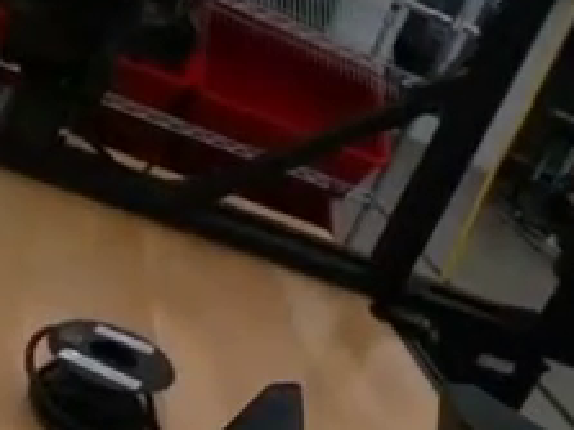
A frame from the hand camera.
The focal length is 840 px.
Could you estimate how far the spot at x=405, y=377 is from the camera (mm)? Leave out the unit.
645
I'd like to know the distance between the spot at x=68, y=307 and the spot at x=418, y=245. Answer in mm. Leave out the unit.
404
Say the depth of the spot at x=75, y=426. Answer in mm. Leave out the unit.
379
